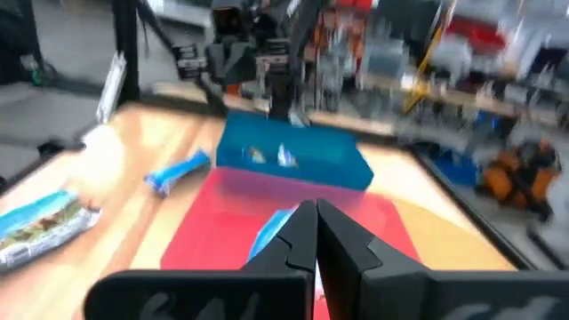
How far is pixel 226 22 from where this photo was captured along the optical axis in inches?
16.77

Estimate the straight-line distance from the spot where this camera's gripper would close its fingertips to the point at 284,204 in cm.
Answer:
30.3

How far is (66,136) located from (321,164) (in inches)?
18.29

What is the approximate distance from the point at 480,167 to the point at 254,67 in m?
2.849

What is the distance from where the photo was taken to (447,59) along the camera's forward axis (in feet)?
9.165

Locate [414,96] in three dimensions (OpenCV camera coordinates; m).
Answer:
(0.986, -0.500, 2.194)

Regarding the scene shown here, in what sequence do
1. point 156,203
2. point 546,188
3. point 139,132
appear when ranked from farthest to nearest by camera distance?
point 546,188 → point 139,132 → point 156,203

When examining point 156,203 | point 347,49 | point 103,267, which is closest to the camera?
point 103,267

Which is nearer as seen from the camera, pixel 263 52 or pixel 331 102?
pixel 263 52

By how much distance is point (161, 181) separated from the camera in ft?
1.325

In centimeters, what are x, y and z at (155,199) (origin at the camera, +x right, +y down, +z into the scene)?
(-18.2, 5.3, 39.9)

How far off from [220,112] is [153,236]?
41.6 cm

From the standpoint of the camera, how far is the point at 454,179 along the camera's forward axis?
2.570 metres

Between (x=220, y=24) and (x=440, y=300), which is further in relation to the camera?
(x=220, y=24)

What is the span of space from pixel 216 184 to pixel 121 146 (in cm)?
23.4

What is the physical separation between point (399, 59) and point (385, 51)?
126 mm

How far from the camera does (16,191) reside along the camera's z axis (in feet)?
1.175

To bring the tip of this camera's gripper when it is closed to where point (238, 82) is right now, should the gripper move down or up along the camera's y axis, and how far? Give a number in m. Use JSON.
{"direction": "up", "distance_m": 0.135}

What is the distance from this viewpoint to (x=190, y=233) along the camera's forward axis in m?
0.310

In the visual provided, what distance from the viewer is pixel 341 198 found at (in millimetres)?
400

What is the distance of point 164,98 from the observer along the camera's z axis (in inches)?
27.28

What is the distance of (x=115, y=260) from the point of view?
303 mm

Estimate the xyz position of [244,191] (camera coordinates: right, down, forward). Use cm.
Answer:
(-5.8, 4.2, 40.3)

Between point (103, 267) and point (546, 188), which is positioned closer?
point (103, 267)

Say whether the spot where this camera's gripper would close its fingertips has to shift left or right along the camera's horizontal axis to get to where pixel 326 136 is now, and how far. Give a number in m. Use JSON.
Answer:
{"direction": "right", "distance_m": 0.073}

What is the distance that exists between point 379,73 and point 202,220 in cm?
213.8

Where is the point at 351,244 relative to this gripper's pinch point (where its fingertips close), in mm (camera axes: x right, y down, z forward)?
(5, 1, -41)
